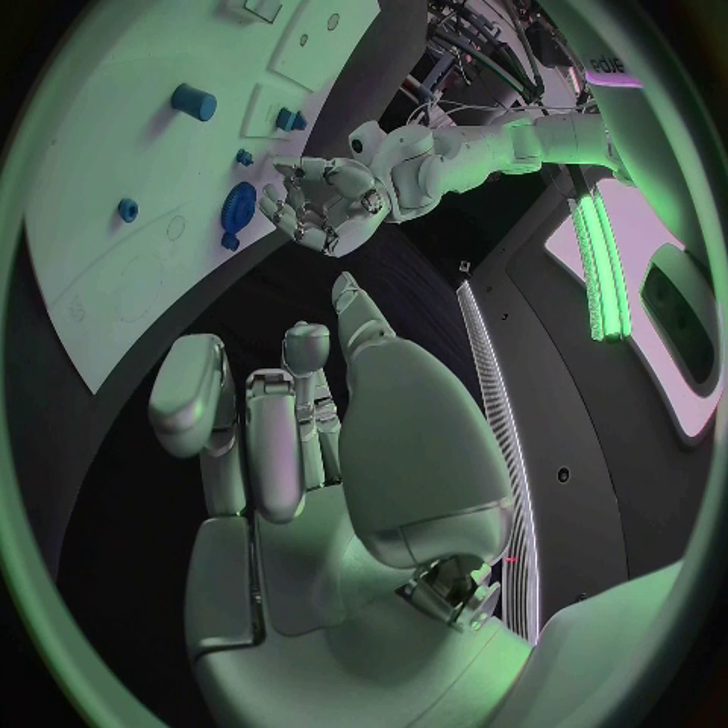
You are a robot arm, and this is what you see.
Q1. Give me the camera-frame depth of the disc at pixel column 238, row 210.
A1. 215 mm.

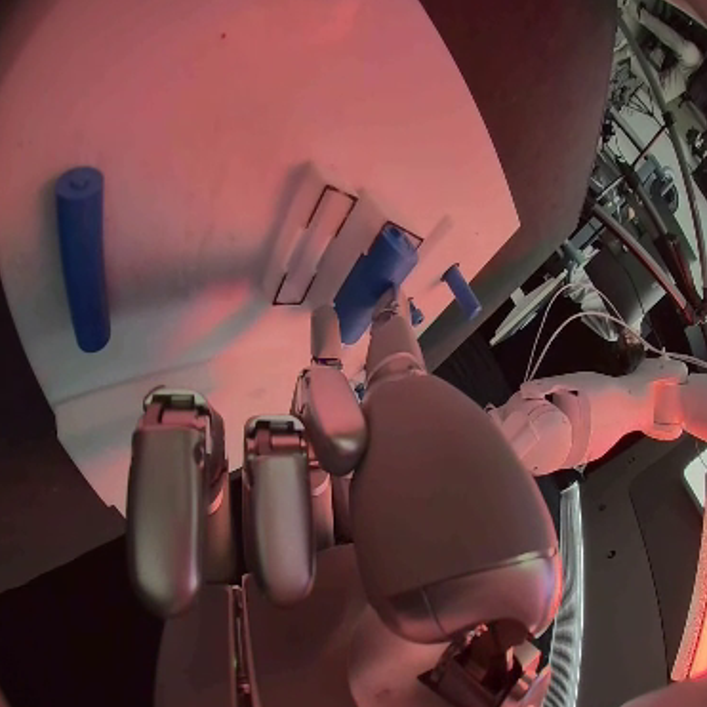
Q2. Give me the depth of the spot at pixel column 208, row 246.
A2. 93 mm.

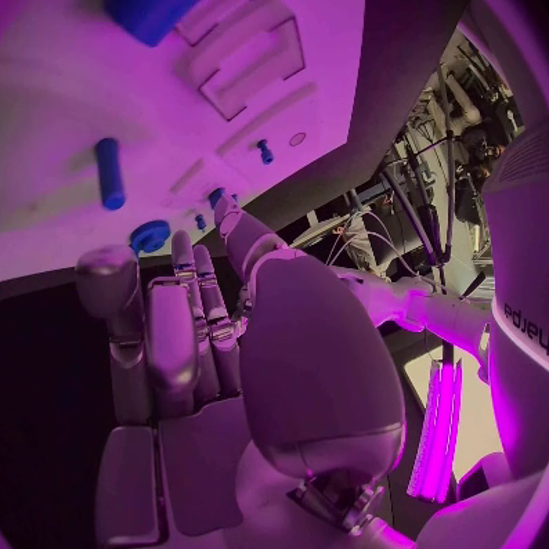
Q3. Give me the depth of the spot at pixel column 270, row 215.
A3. 487 mm.

